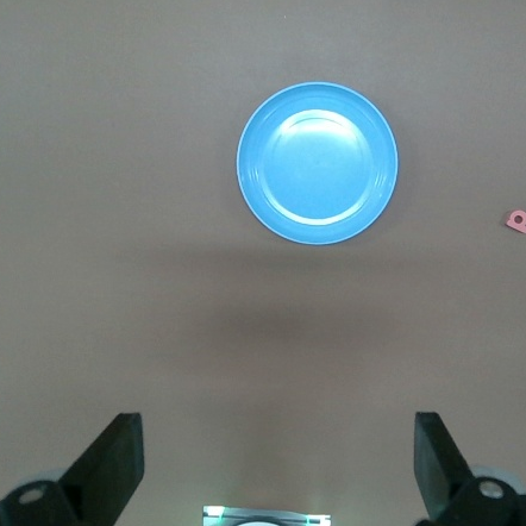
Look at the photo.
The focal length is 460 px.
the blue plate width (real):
8 inches.
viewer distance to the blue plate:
23 inches.
